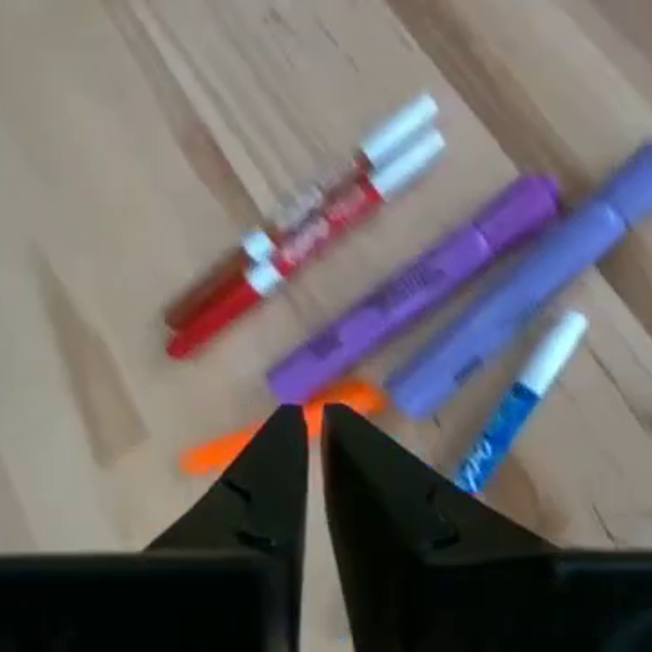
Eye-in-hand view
Pointing the fingers straight at the orange marker @ (205,460) calls for a shift of three centimetres to the left and eight centimetres down.
Measured at the fingertips, my distance to the blue marker @ (555,350) is twelve centimetres.
The side-to-side move that centers the gripper on the lilac marker @ (518,210) is eight centimetres to the right.
The remaining forward travel before the fingers are even with the lilac marker @ (518,210) is ten centimetres.
The distance between the camera and the orange marker @ (205,460) comes out to twenty-four centimetres.
